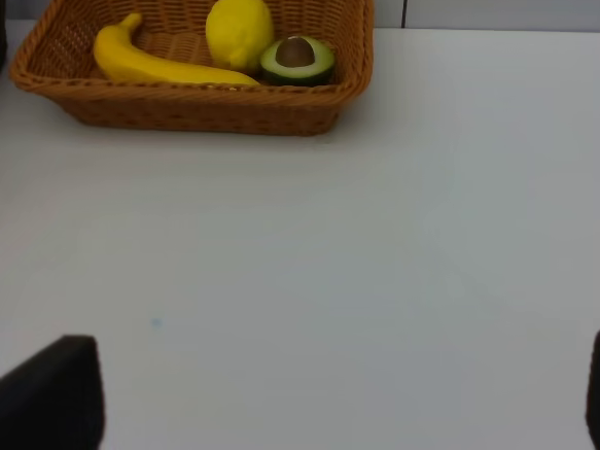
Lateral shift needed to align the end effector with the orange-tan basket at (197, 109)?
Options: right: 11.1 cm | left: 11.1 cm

left: 11.1 cm

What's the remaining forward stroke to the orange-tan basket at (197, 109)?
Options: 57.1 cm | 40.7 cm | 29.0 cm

40.7 cm

